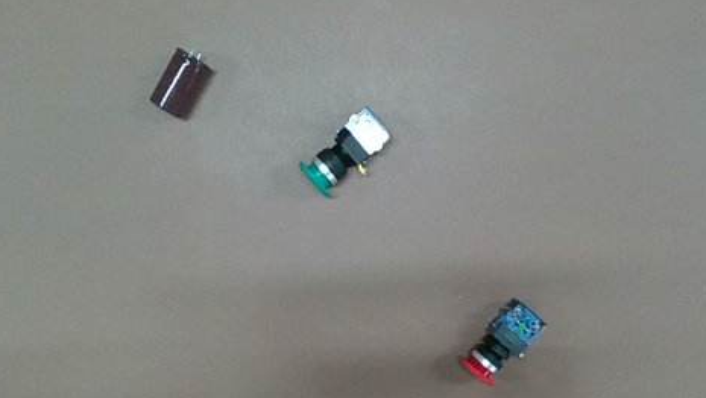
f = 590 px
Input: How long would the small dark capacitor be if I held it up to a ruler?
Output: about 5 centimetres
Input: Depth of the small dark capacitor from the viewer?
Output: about 49 centimetres
